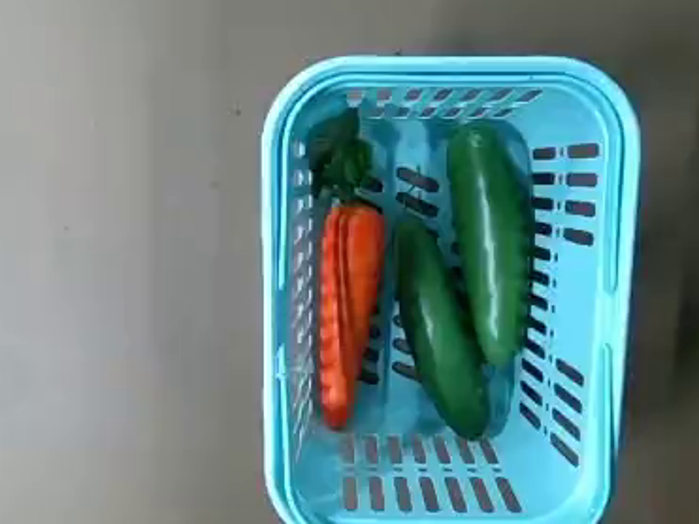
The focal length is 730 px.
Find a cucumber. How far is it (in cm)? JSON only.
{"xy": [443, 349], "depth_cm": 49.1}
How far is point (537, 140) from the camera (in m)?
0.492
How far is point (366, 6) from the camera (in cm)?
50.9
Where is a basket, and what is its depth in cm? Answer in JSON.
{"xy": [389, 485], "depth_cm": 47.7}
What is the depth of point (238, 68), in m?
0.518
